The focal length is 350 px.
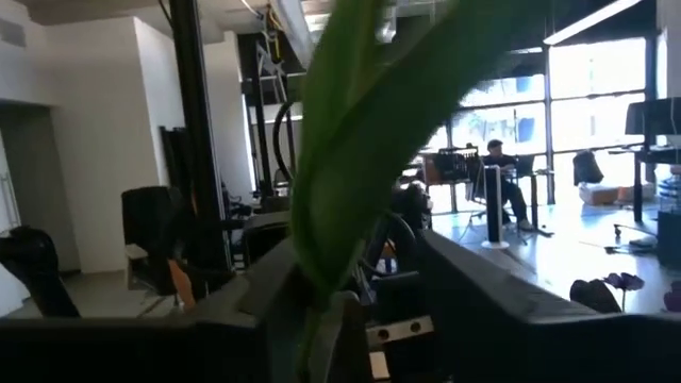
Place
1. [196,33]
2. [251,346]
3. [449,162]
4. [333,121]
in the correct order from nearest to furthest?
[251,346]
[333,121]
[196,33]
[449,162]

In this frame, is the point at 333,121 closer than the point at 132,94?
Yes

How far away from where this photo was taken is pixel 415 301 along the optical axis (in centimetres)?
21.0

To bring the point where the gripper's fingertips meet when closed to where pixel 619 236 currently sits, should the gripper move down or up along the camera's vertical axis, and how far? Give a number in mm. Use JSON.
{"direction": "down", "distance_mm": 454}

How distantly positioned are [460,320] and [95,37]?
505.5 cm

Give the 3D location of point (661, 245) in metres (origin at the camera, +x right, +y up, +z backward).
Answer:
(2.789, -0.478, -2.945)

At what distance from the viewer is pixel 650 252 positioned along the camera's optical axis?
312.0cm

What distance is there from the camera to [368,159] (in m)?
0.074

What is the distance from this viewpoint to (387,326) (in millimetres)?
200

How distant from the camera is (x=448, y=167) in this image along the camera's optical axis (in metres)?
3.930

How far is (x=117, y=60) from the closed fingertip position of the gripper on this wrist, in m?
4.822

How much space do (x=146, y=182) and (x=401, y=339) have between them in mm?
4453

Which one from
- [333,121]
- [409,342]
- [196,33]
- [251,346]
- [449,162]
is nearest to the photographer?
[251,346]

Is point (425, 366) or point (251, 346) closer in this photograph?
point (251, 346)

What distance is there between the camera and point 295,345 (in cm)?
8.1

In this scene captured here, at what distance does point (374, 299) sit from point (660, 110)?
4.110m

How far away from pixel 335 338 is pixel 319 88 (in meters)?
0.131

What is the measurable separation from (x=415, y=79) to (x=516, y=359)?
0.054 m

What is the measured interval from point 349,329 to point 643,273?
3633 mm

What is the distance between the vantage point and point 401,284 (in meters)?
0.208

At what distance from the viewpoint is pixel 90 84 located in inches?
154.28

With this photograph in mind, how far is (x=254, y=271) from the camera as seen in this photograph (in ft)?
0.246

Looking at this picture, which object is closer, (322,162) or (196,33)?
(322,162)

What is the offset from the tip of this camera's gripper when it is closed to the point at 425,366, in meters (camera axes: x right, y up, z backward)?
(0.041, -0.086, -0.093)

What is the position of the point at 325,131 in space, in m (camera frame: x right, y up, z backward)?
(-0.003, 0.013, -0.075)

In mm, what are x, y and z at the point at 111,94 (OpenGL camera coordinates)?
(-2617, 1103, -3932)

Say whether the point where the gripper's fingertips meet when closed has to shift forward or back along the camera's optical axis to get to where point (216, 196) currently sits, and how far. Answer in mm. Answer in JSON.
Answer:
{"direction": "forward", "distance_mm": 479}
